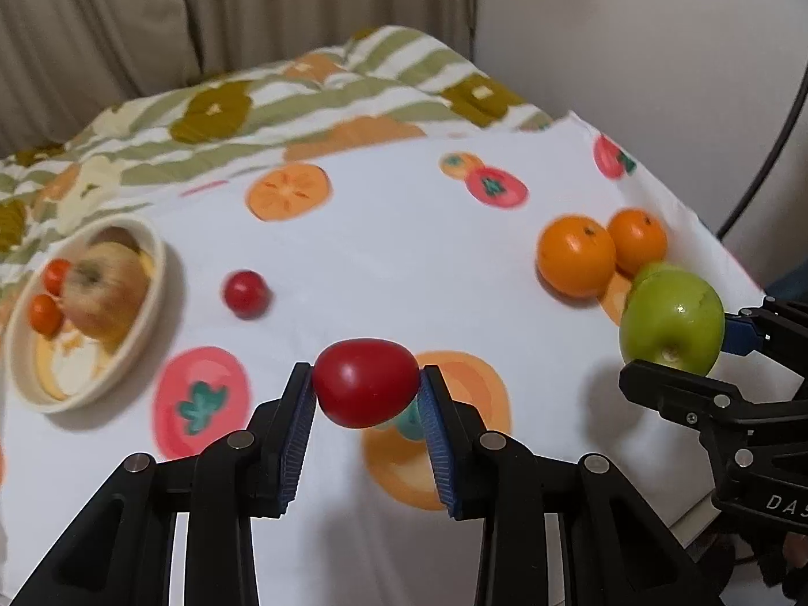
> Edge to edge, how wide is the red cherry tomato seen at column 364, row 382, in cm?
Approximately 3.4 cm
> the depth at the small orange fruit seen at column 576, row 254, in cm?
Approximately 20.4 cm
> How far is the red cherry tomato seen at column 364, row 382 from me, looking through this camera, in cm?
Approximately 10.4 cm
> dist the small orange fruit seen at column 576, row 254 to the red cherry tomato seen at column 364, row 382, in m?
Approximately 0.178 m
